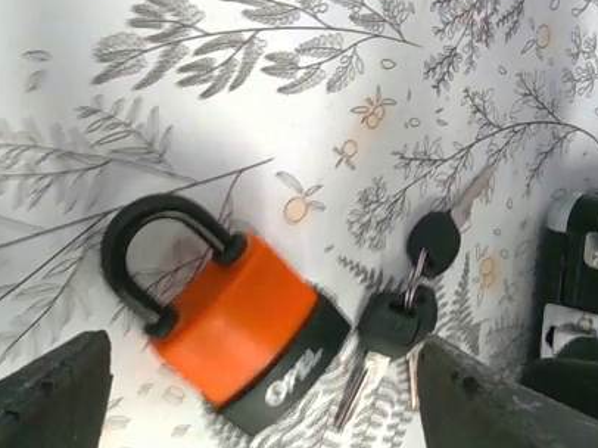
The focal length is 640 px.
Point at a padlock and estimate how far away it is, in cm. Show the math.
Pixel: (249, 332)
Edges: (116, 214), (309, 388)
Apparent size = √((309 − 116)² + (388 − 214)²) = 260 px
Actual size ≈ 7.1 cm
Depth = focal length × actual size / apparent size = 640 × 7.1 / 260 = 17.5 cm
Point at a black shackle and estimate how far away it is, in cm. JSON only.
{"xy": [162, 207], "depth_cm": 16.1}
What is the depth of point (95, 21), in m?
0.149
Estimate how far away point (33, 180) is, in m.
0.149
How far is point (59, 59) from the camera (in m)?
0.146
